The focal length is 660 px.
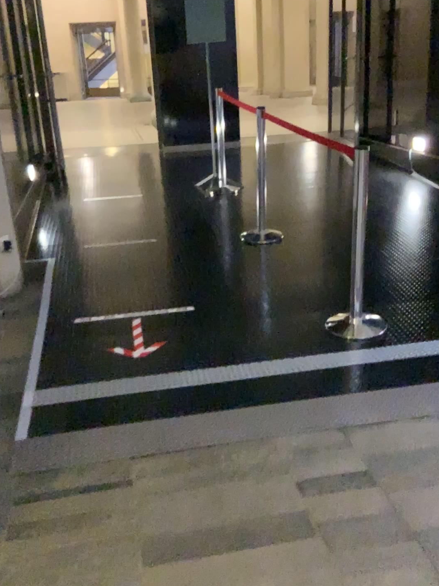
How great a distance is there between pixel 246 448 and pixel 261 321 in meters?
1.26

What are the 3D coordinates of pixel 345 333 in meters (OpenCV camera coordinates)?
(0.70, 0.23, 3.68)

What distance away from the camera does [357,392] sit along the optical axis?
316cm

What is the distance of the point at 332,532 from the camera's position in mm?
2215

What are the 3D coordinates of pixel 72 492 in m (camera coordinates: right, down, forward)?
(-0.56, 0.76, 2.52)

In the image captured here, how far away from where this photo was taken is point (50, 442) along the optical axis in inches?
113

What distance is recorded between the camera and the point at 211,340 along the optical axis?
12.1 feet

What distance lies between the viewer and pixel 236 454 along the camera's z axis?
107 inches

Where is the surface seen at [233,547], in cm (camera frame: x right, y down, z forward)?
(5, 85, 218)

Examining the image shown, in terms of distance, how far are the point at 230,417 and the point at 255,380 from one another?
317 millimetres

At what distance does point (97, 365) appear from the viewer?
3.49 meters

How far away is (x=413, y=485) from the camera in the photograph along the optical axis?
2435 mm

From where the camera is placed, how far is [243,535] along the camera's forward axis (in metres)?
2.23

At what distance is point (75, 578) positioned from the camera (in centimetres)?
208
